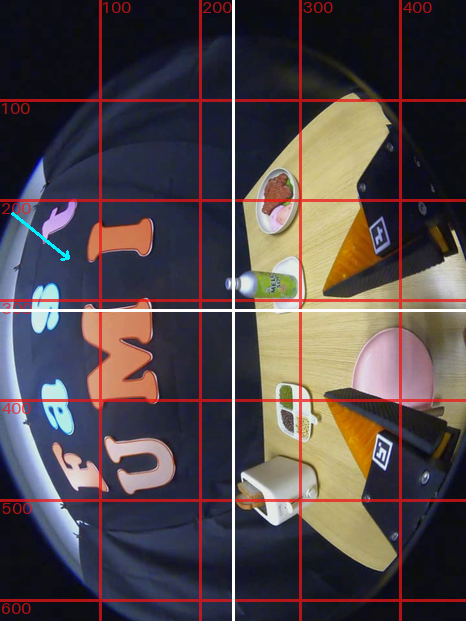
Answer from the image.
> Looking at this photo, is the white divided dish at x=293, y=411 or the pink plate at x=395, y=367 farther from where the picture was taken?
The white divided dish
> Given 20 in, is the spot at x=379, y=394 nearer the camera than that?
Yes
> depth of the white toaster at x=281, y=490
13.6 in
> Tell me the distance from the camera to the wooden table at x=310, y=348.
18.2 in
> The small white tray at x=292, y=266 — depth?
20.1 in
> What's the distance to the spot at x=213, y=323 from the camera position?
29.2 in
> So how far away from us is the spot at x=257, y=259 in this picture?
27.3 in
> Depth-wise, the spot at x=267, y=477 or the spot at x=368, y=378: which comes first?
The spot at x=368, y=378
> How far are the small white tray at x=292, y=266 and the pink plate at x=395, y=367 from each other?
14.2 in
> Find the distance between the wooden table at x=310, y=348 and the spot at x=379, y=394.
8.8 in
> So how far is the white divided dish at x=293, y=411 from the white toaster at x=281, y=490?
8.6 in
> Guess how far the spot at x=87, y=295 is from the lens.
21.4 in
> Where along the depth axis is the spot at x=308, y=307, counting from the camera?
18.5 in
